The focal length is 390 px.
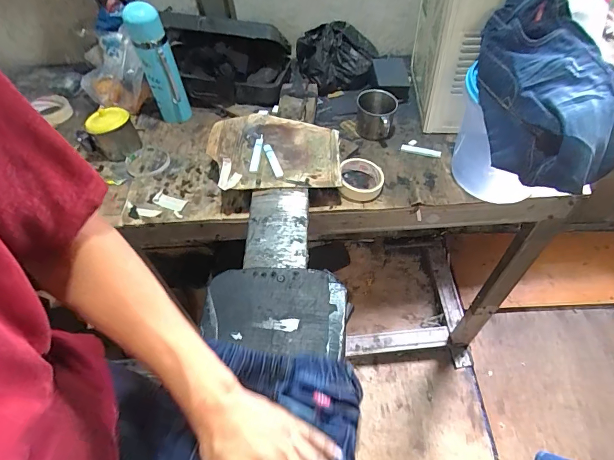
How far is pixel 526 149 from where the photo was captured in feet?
1.691

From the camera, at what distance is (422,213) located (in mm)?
724

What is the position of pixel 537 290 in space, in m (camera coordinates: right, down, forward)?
(0.913, 0.242, 1.447)

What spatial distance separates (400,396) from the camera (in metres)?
1.282

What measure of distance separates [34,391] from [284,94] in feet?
2.259

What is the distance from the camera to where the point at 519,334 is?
4.454 ft

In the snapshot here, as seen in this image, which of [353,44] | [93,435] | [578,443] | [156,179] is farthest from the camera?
[578,443]

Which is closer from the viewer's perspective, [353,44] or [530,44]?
[530,44]

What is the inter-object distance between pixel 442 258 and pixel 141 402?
46.51 inches

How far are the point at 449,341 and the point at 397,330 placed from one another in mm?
191

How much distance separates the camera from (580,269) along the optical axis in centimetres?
146.8

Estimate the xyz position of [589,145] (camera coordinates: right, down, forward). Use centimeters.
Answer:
(39.2, -11.8, 50.0)

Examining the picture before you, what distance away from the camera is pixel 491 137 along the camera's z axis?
1.789 ft

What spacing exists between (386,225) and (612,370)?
1.173m

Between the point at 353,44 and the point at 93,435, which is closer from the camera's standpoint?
the point at 93,435

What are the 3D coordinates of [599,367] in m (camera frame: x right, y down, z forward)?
(1.044, 0.492, 1.283)

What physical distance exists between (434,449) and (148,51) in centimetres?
132.4

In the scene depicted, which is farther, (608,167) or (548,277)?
(548,277)

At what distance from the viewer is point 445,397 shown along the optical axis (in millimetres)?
1270

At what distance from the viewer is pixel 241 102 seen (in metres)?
0.858

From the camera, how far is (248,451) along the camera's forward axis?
40.8cm

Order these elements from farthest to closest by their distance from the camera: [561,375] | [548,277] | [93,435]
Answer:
[548,277]
[561,375]
[93,435]

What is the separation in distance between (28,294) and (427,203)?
1.932ft
